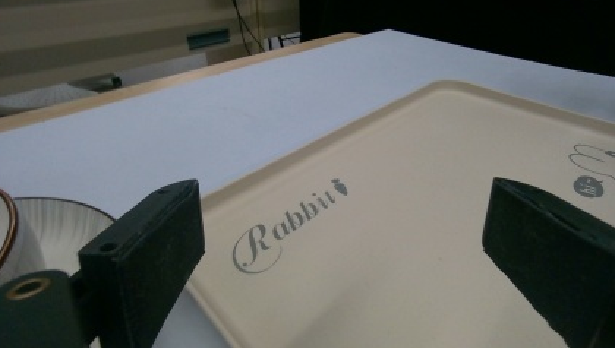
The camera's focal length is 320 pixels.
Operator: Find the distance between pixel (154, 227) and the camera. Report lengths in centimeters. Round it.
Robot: Depth: 7 cm.
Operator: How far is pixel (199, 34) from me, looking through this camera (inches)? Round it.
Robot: I'd say 54 in.
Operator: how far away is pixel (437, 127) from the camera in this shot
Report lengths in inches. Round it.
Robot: Around 12 in.
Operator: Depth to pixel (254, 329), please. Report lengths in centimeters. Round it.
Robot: That's 15 cm.
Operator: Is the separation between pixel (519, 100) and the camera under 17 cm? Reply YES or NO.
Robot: NO
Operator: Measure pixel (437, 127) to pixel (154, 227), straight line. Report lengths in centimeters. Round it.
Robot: Best guess: 30 cm.
